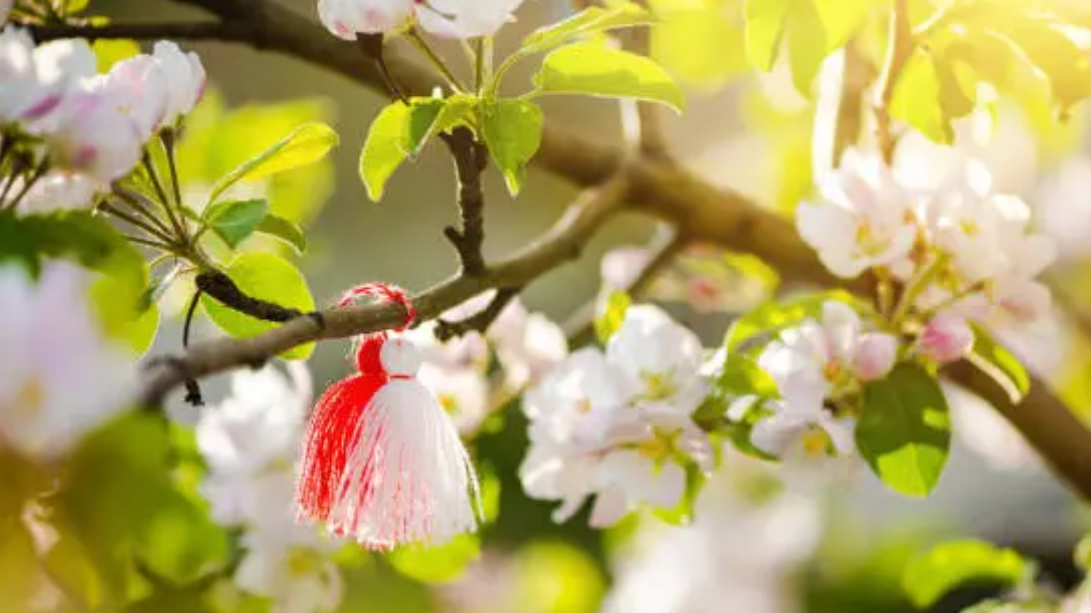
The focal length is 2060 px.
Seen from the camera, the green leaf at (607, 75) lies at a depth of 45.7 cm.
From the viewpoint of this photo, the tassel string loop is 45.6 cm away.
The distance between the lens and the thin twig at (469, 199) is 45.7 cm.
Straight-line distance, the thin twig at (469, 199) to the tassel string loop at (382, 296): 2.9 cm.
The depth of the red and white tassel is 46.4 cm.
